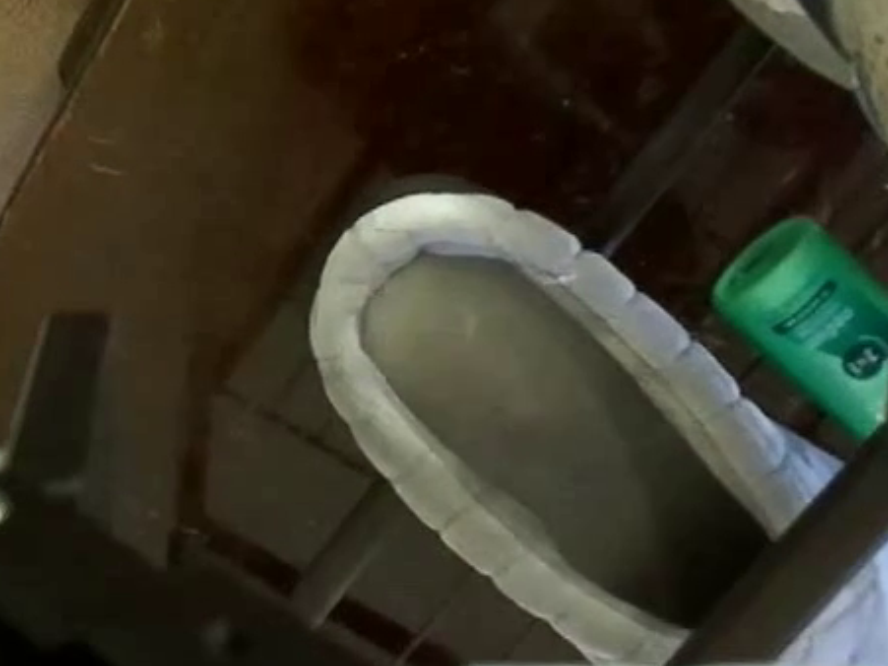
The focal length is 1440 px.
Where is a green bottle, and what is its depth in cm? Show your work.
Location: (804, 302)
Opposite edges: (782, 369), (870, 276)
Apparent span = √((870 − 782)² + (369 − 276)²) = 128 px
Actual span ≈ 3.6 cm
Depth = focal length × actual span / apparent span = 1440 × 3.6 / 128 = 40.5 cm
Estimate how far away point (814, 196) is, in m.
0.47
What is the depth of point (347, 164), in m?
0.58
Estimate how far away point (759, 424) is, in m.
0.39
